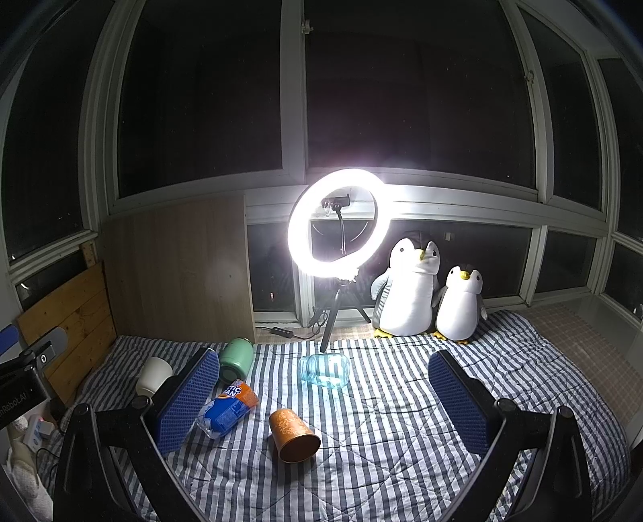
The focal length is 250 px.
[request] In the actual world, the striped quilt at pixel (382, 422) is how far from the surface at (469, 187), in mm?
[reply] Close to 691 millimetres.
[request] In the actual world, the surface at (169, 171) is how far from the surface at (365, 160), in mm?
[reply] Close to 577 millimetres.
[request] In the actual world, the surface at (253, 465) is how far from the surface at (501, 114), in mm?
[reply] Close to 1185 millimetres.
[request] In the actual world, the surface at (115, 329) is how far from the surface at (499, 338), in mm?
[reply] Close to 1253 millimetres.
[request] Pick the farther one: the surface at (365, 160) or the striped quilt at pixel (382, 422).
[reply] The surface at (365, 160) is further away.
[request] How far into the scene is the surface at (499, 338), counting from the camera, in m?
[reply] Maybe 0.558 metres.
